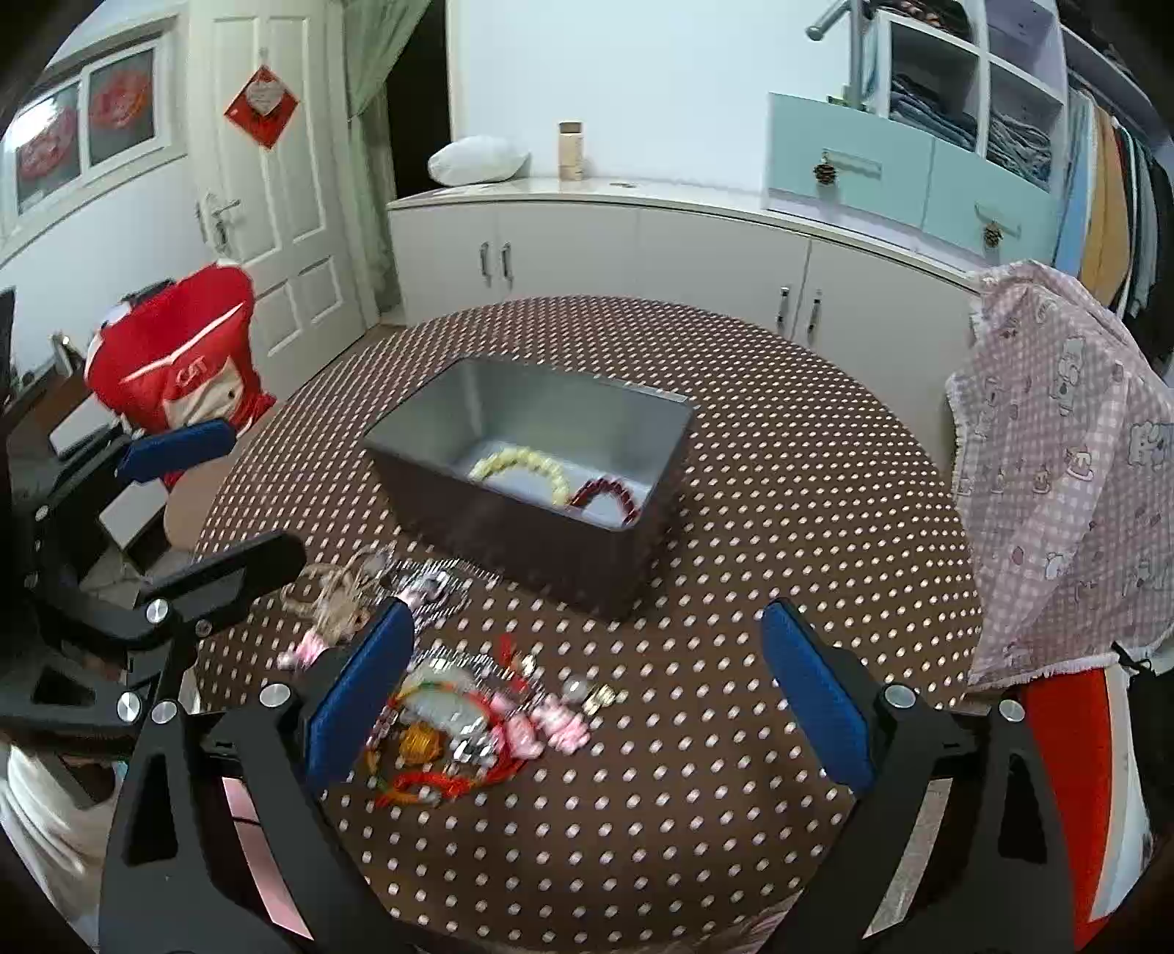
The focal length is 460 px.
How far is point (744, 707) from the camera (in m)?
0.17
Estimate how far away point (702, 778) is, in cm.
14.8
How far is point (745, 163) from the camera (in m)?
1.03
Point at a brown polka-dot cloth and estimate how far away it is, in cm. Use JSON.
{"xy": [695, 813], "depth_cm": 13.7}
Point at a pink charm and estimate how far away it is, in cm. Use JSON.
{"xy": [523, 743], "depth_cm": 15.5}
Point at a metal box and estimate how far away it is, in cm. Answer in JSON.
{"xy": [483, 405], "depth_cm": 28.1}
